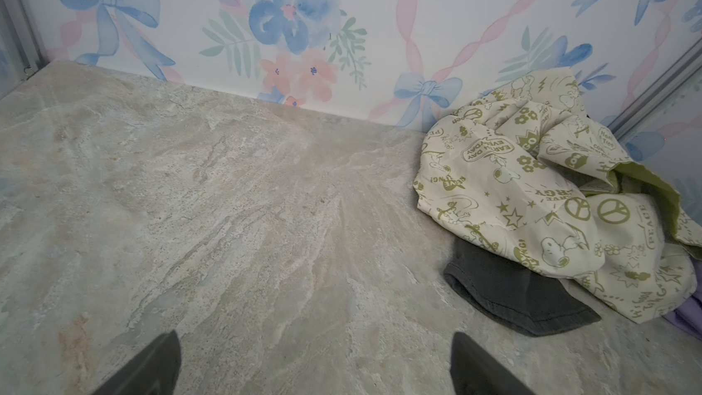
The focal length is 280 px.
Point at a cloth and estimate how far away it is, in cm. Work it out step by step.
Location: (522, 299)
Edges: (446, 267), (584, 325)
Size in pixels = sqrt((584 - 446)**2 + (325 - 267)**2) = 150 px
Physical size ~ 17.7 cm
Distance = focal length * physical size / size in pixels = 280 * 17.7 / 150 = 33.0 cm
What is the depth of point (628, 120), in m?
0.65
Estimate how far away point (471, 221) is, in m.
0.38
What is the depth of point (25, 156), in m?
0.30
